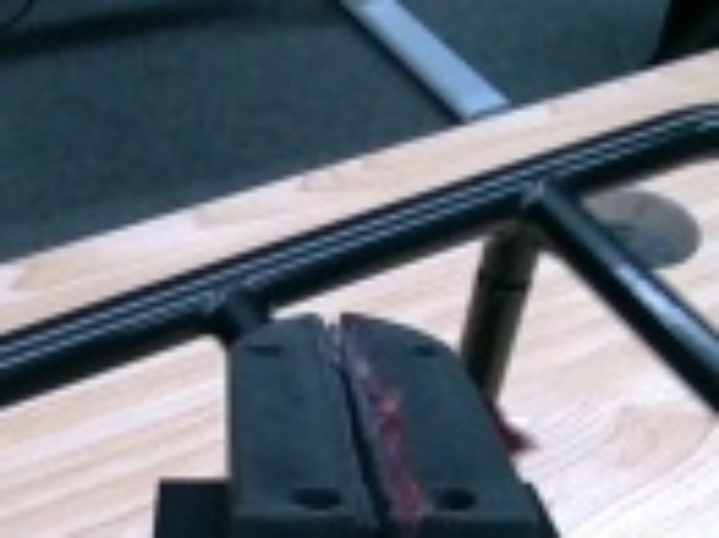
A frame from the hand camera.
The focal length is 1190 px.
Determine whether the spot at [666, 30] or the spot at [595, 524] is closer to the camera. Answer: spot at [595, 524]
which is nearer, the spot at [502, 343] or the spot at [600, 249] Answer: spot at [600, 249]
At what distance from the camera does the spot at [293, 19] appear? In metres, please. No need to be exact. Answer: 1.83
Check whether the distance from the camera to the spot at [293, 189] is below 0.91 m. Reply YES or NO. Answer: YES.
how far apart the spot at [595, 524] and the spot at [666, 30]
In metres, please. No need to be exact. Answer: 1.34
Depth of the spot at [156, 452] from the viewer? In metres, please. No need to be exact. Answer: 0.36
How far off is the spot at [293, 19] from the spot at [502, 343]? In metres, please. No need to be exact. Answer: 1.71
